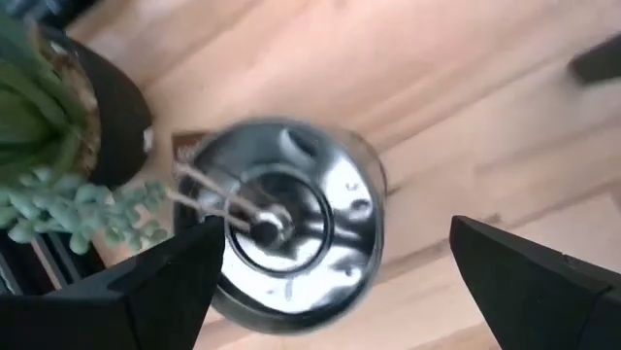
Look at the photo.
How far sideways must you move the gripper to be aligned with the potted plant?
A) right 4.6 inches
B) left 4.6 inches
B) left 4.6 inches

For the potted plant, give the up-or-down offset from the gripper's boresight in the wrist image.
A) up 1.2 inches
B) down 1.2 inches
A) up 1.2 inches

Report the depth value at the potted plant.
A) 5.6 inches
B) 2.9 inches
A) 5.6 inches

